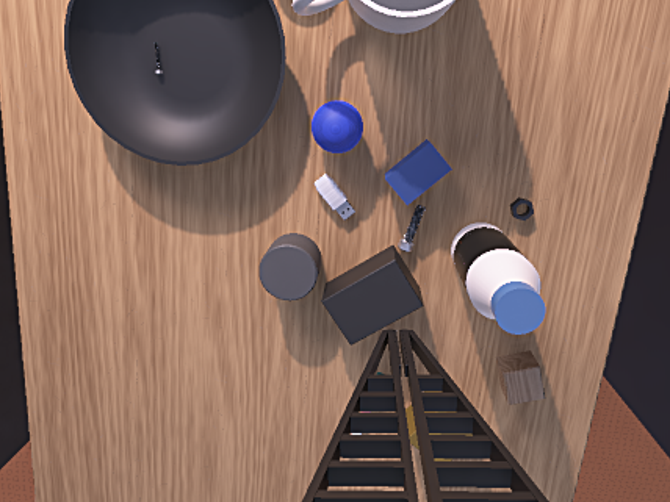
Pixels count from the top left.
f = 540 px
The real-world distance between the bolt seen at <412, 229> and the USB stick seen at <334, 196> is approximately 7 centimetres.
The camera is separated from the spot at pixel <22, 205> by 47 centimetres.
The distance from the camera to the block seen at <417, 172> is 41 centimetres.
The box seen at <371, 296> lies at roughly 42 centimetres from the camera.
Measured from the camera, the farther of the bottle seen at <498, 277> and the USB stick seen at <334, 196> is the USB stick.
